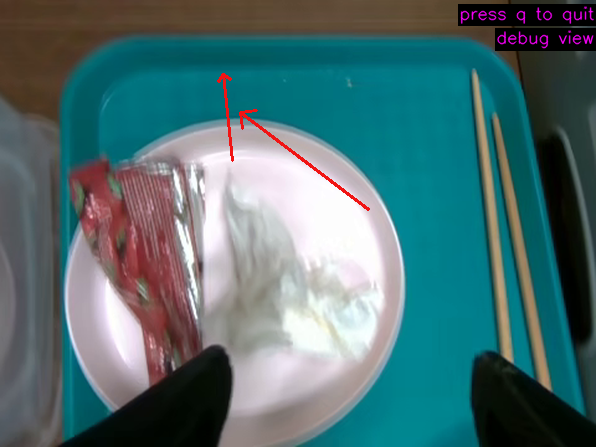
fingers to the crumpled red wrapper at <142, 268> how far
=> 153 mm.
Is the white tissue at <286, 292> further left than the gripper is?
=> Yes.
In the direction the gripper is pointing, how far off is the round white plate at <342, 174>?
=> 168 mm.
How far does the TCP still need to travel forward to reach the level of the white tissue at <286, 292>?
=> 134 mm.
